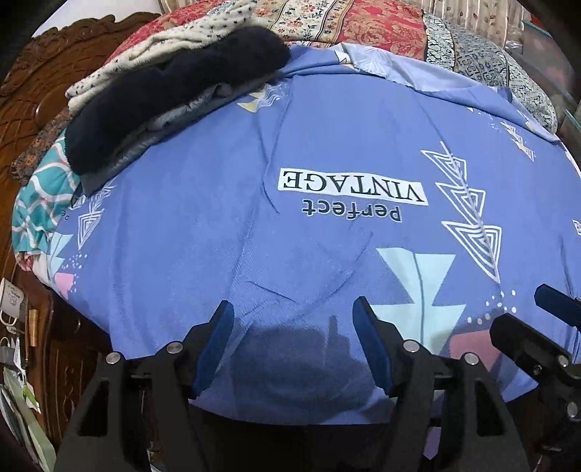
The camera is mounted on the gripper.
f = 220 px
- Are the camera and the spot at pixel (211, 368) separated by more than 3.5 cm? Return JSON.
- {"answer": true}
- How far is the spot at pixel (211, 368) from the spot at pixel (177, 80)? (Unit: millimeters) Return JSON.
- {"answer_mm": 410}
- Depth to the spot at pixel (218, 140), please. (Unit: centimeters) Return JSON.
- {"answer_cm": 29.4}
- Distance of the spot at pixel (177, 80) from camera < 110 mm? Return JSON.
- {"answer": false}
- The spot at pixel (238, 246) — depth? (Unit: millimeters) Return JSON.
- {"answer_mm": 201}
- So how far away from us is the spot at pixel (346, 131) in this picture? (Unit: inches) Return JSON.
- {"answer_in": 10.8}
